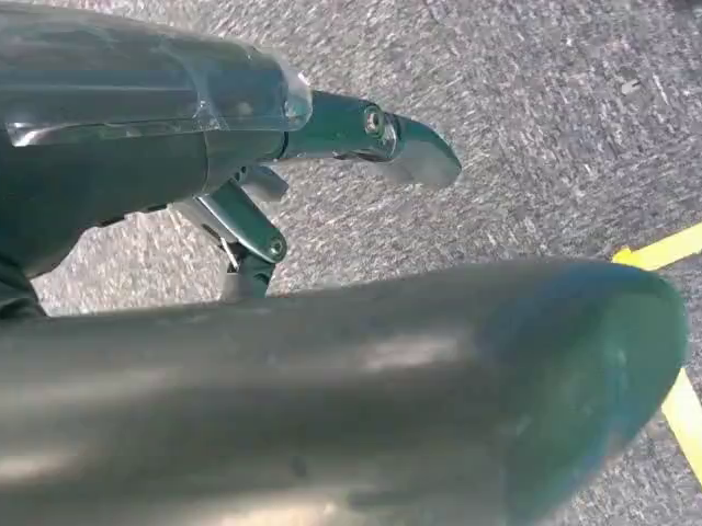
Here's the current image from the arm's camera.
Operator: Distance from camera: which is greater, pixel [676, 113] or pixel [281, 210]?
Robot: Pixel [281, 210] is further away.
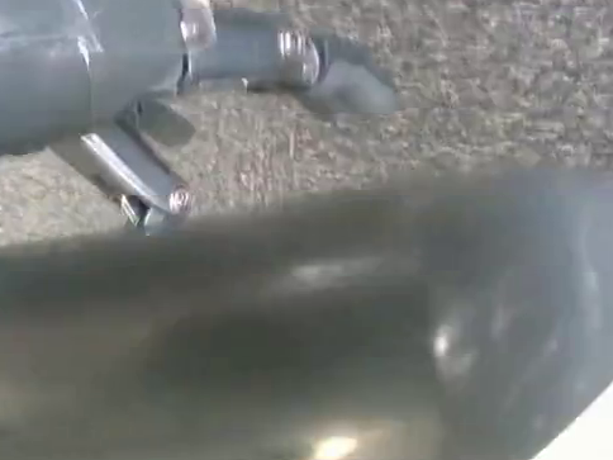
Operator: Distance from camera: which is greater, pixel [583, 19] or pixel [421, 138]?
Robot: Pixel [421, 138] is further away.
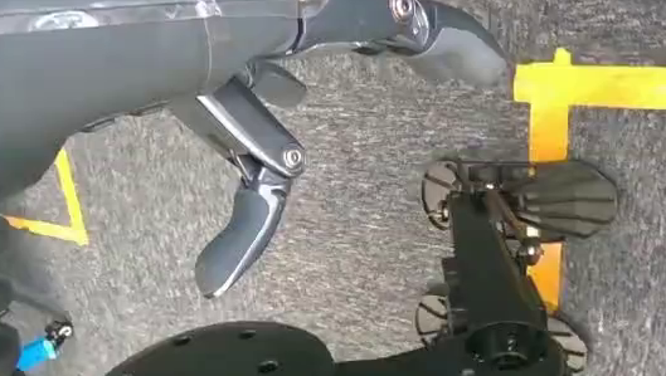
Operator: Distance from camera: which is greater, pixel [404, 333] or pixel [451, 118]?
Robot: Pixel [404, 333] is further away.
